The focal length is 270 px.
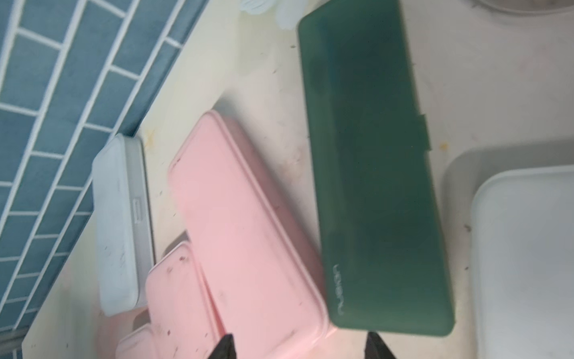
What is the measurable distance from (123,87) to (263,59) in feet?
0.765

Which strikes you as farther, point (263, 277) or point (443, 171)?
point (263, 277)

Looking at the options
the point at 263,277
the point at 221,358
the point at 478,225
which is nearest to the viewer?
the point at 221,358

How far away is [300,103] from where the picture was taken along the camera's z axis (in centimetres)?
22.5

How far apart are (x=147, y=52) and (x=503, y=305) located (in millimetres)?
416

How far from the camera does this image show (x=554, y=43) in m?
0.136

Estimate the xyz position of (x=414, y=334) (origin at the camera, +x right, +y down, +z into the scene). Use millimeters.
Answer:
(66, 75, 136)

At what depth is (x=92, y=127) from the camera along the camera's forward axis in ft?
1.302

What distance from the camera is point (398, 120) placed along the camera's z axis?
0.154 m

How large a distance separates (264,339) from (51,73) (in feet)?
1.202

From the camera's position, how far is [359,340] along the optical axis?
0.176 m

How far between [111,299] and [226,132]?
0.249m

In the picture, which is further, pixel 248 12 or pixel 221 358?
pixel 248 12

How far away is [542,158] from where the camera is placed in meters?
0.133

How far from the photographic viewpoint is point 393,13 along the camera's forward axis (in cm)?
16.3

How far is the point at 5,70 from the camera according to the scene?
0.303 m

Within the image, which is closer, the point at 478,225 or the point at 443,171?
the point at 478,225

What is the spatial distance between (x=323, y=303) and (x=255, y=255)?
2.28 inches

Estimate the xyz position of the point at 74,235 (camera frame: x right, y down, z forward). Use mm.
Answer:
(-413, 102, 531)

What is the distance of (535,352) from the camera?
0.103 metres

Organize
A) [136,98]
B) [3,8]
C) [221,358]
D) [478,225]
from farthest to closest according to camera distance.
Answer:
1. [136,98]
2. [3,8]
3. [478,225]
4. [221,358]

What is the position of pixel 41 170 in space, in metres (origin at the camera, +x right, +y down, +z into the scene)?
(-0.360, -0.012, 0.404)

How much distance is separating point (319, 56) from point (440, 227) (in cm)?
12.8
